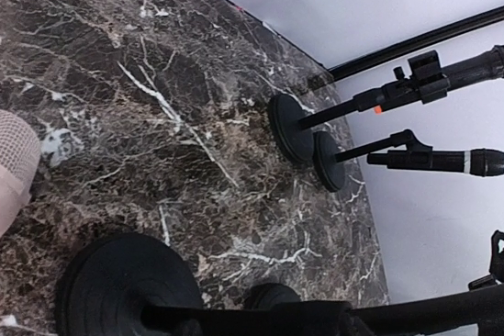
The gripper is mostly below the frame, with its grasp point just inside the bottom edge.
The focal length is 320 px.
the beige microphone distance (gripper tips): 13.6 cm
